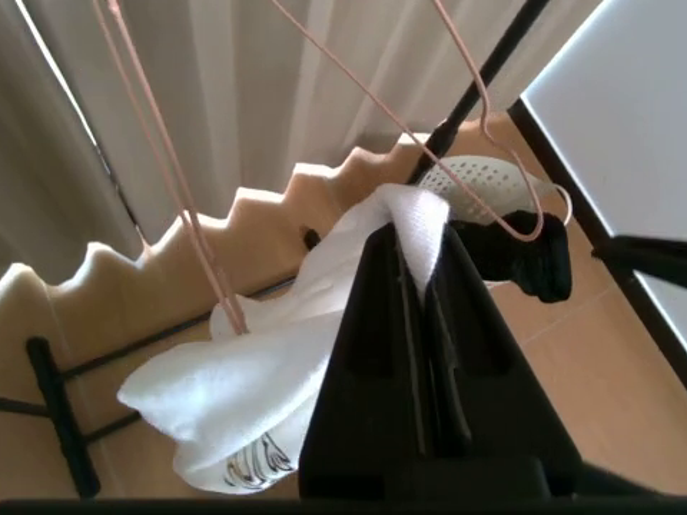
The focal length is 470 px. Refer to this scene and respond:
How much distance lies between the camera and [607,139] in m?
1.499

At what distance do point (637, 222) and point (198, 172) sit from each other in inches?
55.16

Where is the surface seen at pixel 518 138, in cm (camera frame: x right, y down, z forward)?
(68.9, -47.2, 178.4)

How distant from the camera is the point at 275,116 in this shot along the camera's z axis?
3.698 ft

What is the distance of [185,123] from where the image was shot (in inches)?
40.28

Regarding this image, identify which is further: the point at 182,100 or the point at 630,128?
the point at 630,128

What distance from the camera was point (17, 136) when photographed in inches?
33.78

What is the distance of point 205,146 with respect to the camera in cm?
110.4

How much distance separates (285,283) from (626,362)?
1187 mm

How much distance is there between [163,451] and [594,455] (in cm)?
124.0

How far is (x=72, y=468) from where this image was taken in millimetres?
1127

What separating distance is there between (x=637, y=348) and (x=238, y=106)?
151.9 centimetres

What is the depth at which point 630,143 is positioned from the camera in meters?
1.433

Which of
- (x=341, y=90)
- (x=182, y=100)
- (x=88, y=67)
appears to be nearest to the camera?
(x=88, y=67)

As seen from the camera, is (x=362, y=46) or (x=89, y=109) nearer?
(x=89, y=109)

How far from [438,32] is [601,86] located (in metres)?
0.698

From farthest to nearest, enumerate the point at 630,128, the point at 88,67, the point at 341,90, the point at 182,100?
the point at 630,128, the point at 341,90, the point at 182,100, the point at 88,67

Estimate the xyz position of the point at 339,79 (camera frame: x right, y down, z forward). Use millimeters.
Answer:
(-7, -431, 1126)

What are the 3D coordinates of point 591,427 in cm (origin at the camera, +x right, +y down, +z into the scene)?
(78.6, 53.7, 141.6)

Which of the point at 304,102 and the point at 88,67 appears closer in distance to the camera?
the point at 88,67

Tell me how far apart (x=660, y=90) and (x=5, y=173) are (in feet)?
5.366

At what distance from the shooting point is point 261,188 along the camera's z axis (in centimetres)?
144.7

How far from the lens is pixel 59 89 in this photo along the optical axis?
77.2cm
